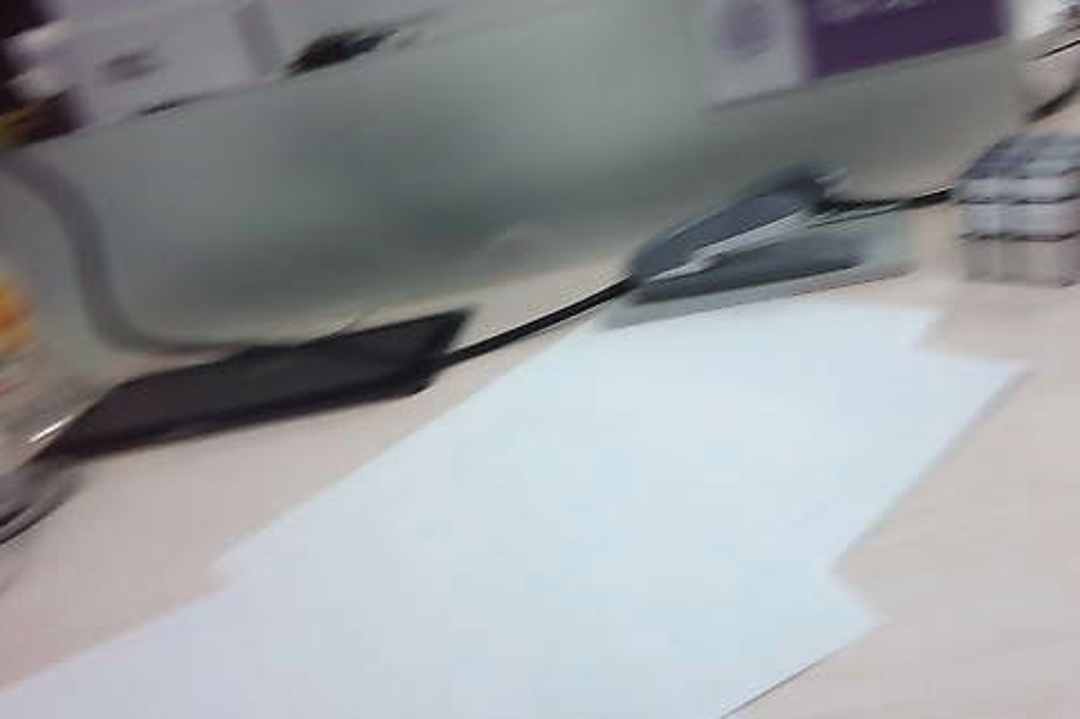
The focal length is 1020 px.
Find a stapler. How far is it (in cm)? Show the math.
Location: (785, 236)
Edge pixels: (633, 260), (893, 212)
Apparent span = sqrt((893 - 633)^2 + (260 - 212)^2) = 264 px
True span: about 16.4 cm
Depth = focal length * true span / apparent span = 1020 * 16.4 / 264 = 63.4 cm
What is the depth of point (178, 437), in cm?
61.5
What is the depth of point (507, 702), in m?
0.34
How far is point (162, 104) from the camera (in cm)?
89.8
